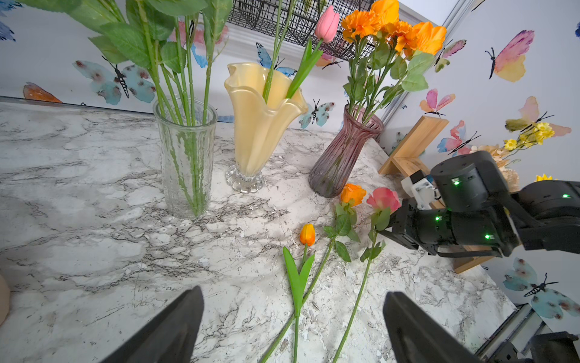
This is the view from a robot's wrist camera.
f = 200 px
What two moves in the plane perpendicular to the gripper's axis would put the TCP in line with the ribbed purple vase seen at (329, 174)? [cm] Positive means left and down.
(-9.3, 12.2)
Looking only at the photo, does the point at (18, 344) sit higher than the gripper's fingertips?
no
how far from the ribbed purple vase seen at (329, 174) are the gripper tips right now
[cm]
43.3
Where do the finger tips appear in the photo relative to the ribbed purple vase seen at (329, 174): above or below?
below
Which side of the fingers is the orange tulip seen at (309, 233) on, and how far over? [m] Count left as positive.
-0.034
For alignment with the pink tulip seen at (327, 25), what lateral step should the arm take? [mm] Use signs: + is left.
-55
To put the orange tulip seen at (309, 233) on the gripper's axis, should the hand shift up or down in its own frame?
down
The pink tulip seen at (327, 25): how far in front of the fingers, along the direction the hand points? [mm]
332
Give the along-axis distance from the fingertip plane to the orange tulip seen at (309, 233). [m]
0.270
